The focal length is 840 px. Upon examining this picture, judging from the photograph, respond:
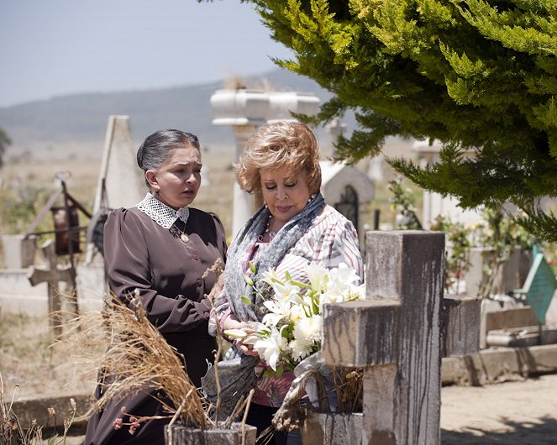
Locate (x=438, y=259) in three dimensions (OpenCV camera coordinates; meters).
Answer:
(0.50, 0.12, 2.61)

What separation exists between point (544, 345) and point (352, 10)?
539 centimetres

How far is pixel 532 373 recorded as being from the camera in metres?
7.80

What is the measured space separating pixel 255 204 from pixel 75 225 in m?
4.74

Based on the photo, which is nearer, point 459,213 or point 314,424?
point 314,424

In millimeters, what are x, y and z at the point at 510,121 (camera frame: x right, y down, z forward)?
(1036, -452, 3758)

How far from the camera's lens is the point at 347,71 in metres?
3.87

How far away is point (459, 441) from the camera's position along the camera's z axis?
5.82 metres

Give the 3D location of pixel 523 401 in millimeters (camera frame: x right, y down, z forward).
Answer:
(2027, 1482, 6953)

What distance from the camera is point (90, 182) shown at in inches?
2648

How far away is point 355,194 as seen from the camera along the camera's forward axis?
9.66 m

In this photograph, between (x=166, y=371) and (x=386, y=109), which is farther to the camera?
(x=386, y=109)

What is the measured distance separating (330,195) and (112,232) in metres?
5.99

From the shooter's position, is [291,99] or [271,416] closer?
[271,416]

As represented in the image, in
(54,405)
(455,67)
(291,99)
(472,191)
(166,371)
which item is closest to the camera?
(166,371)

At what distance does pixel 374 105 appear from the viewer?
3.90 meters

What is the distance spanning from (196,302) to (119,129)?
6.05m

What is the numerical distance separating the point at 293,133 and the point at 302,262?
1.61 feet

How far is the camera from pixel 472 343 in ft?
8.90

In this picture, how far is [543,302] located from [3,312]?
21.7 ft

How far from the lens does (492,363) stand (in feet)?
24.9

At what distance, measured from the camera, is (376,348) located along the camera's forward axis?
251 cm

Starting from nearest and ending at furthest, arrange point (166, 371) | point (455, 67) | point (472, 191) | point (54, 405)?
point (166, 371), point (455, 67), point (472, 191), point (54, 405)
